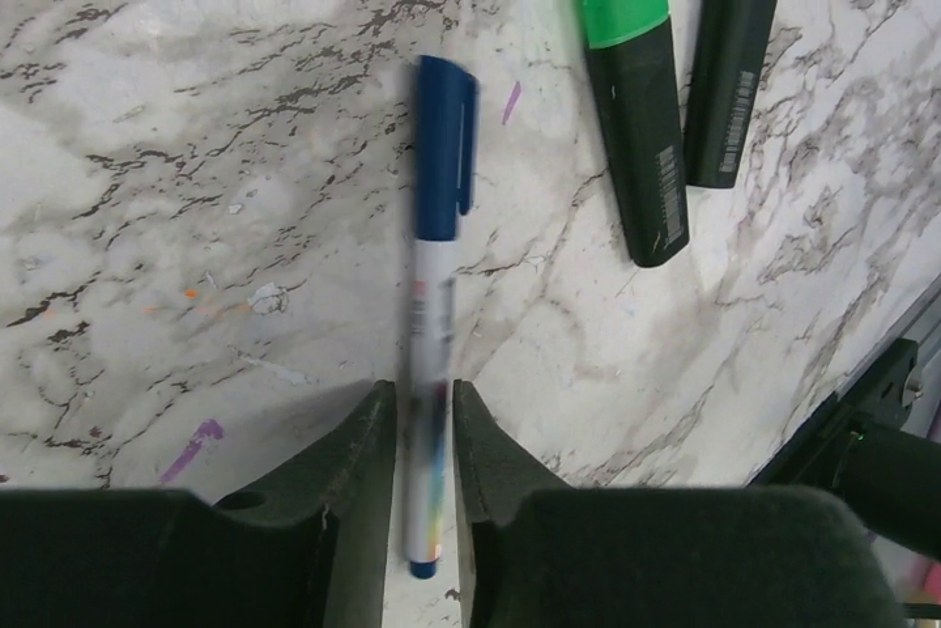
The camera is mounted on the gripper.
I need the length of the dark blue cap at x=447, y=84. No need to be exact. I'd guess 4 cm.
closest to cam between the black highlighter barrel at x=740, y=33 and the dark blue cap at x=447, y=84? The dark blue cap, I think.
